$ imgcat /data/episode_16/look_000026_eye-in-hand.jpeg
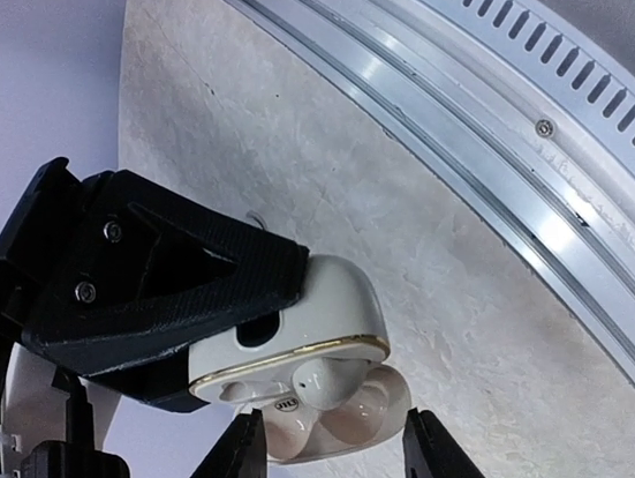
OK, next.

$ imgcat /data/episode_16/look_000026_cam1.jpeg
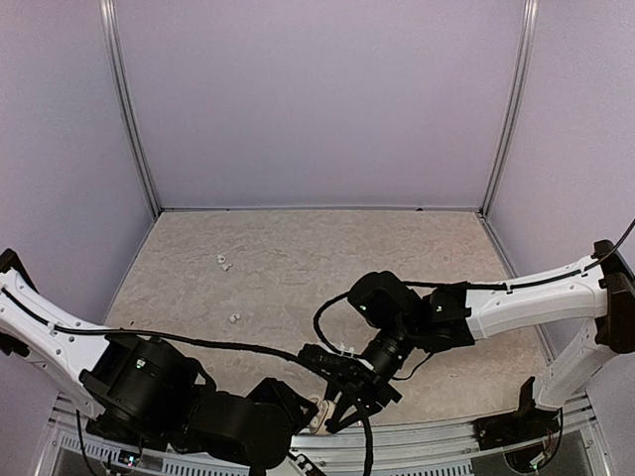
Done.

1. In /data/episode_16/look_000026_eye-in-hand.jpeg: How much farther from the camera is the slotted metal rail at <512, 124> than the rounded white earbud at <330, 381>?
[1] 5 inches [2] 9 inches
[1] 5 inches
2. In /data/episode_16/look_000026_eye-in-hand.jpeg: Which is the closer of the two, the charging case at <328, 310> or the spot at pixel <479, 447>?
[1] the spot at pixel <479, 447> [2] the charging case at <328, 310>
[2] the charging case at <328, 310>
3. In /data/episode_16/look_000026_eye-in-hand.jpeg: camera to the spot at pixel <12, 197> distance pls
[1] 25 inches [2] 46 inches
[1] 25 inches
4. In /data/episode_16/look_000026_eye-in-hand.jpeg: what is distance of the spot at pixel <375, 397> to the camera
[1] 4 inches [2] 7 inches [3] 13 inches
[1] 4 inches
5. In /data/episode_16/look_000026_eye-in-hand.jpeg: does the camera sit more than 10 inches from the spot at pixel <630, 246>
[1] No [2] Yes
[1] No
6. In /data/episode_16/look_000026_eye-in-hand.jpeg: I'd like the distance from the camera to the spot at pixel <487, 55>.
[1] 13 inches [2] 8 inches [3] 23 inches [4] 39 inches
[2] 8 inches
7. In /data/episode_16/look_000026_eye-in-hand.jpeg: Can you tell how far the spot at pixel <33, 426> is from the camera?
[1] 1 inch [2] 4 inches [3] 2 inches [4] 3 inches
[2] 4 inches
